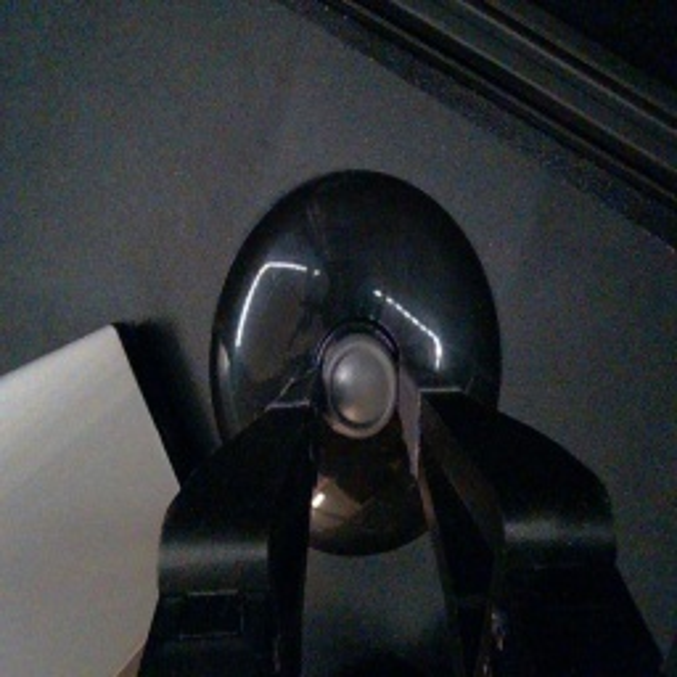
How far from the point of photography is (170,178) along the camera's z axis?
189 millimetres

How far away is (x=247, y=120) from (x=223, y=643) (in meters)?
0.166

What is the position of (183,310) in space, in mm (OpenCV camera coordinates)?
(-72, -10, 192)

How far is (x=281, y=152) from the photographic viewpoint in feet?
0.615

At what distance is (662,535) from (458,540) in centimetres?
15.0

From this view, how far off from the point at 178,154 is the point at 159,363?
7.3cm

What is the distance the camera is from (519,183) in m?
0.185

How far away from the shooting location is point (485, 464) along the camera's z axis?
8.3cm

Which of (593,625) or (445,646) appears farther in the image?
(445,646)

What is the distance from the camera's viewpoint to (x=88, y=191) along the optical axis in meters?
0.191

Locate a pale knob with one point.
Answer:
(358, 379)

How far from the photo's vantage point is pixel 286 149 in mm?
187

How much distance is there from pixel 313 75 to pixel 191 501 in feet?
0.515

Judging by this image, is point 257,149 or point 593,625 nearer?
point 593,625

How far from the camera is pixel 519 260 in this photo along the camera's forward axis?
0.615 ft

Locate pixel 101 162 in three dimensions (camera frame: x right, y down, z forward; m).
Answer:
(-0.109, -0.061, 0.190)

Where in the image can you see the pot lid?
(353, 308)

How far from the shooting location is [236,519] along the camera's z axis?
0.236ft

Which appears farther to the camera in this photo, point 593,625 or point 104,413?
point 104,413
